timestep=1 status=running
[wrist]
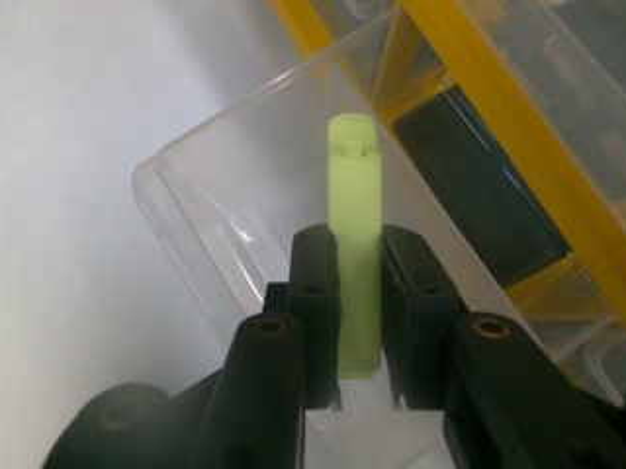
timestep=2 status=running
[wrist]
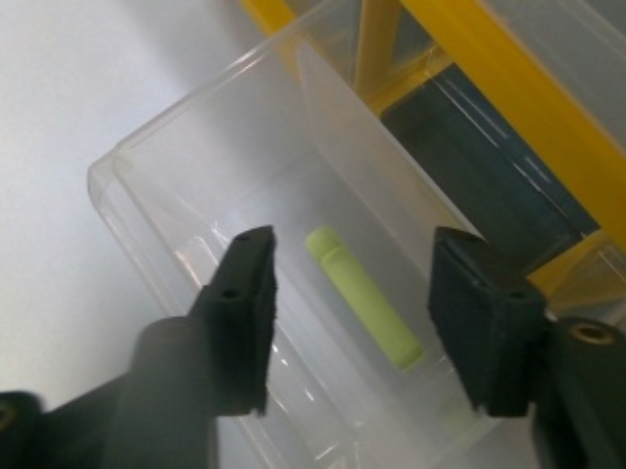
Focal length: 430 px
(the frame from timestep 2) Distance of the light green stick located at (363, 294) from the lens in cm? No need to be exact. Approx. 17 cm
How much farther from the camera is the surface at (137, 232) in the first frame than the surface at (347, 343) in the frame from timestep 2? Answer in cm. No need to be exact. 3 cm
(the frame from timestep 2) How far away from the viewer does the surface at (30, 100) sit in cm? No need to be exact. Approx. 24 cm
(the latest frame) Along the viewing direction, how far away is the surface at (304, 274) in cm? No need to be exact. Approx. 21 cm
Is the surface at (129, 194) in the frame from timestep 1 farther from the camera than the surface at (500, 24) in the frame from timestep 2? Yes
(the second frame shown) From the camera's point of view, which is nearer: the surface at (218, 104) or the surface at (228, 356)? The surface at (228, 356)
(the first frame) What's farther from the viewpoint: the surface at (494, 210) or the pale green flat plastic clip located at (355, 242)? The surface at (494, 210)
